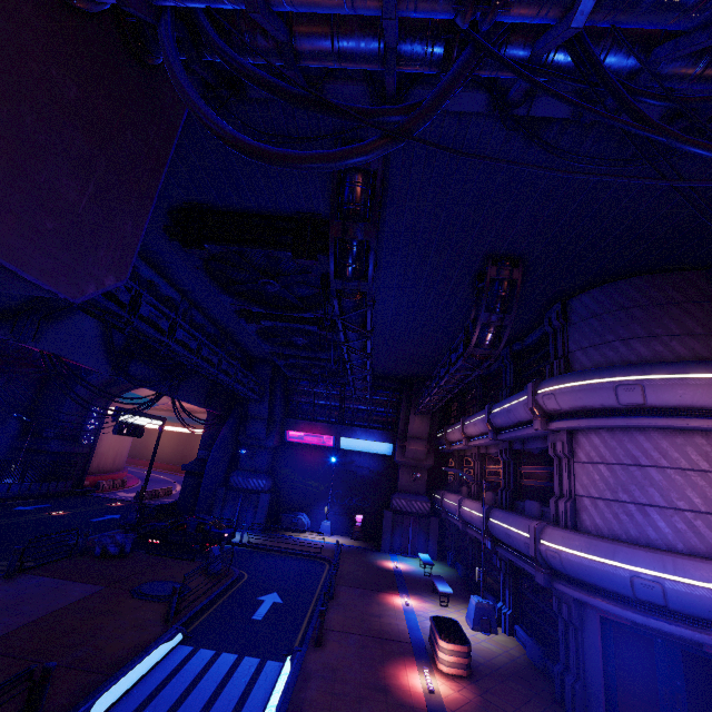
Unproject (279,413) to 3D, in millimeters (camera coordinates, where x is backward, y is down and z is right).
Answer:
(-29594, 4763, -6335)

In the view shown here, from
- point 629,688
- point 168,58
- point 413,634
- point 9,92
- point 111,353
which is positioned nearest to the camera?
point 9,92

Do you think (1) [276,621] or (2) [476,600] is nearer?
(1) [276,621]

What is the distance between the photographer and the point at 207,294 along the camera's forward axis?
56.9ft

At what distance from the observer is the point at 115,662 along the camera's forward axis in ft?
30.7

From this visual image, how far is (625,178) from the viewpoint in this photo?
3.45 meters

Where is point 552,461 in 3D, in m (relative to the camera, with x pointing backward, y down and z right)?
(-13.30, 3.93, 7.34)

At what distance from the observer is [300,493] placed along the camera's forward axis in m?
30.5

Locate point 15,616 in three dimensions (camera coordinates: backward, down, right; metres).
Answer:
(-10.89, 7.98, -10.43)

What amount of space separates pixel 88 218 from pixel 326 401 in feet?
87.4

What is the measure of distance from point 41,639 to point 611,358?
18.4m

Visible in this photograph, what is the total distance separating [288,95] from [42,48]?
9.33 feet

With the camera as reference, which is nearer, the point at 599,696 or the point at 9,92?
the point at 9,92

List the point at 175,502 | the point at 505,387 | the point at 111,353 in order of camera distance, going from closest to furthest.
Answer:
the point at 111,353
the point at 505,387
the point at 175,502

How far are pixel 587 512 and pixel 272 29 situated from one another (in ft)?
43.7

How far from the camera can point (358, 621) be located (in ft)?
45.2

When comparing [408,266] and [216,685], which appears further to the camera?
[408,266]

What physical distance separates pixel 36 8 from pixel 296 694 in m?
13.7

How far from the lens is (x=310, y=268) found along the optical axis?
1129 centimetres

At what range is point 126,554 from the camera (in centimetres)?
1777

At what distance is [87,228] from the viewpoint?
5.02 m

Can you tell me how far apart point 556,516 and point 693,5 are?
483 inches

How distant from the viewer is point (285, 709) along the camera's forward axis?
334 inches
